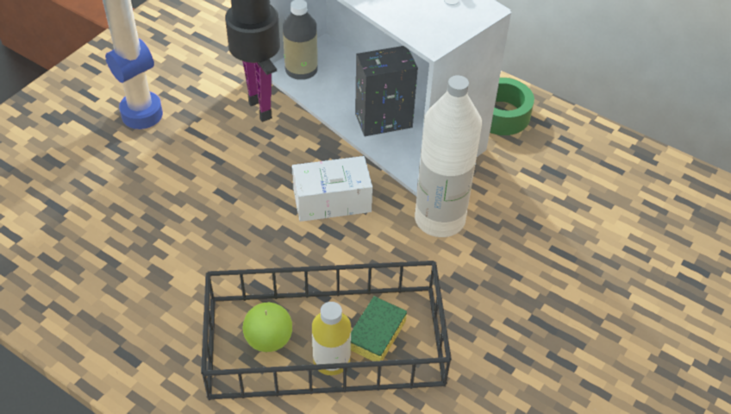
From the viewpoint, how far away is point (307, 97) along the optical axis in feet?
5.666

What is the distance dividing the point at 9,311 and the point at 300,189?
0.498 m

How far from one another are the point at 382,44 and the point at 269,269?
56.9cm

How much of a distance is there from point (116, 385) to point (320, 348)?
311 mm

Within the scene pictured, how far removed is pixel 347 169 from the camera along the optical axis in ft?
5.014

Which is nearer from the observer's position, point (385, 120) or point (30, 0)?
point (385, 120)

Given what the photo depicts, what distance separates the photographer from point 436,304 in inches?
54.15

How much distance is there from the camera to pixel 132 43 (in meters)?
1.539

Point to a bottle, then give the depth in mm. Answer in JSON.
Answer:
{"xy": [300, 42], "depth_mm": 1687}

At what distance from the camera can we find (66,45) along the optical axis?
267.3cm

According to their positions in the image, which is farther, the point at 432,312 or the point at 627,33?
the point at 627,33

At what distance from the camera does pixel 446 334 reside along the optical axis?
1307mm

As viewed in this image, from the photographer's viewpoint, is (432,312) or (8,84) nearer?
(432,312)

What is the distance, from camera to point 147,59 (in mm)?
1581

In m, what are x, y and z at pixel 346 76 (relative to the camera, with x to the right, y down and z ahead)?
(-0.037, -0.258, 1.768)

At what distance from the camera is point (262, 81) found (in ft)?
3.936

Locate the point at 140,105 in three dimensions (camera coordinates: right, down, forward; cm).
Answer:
(-41.3, -18.6, 164.5)

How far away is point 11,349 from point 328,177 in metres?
0.569
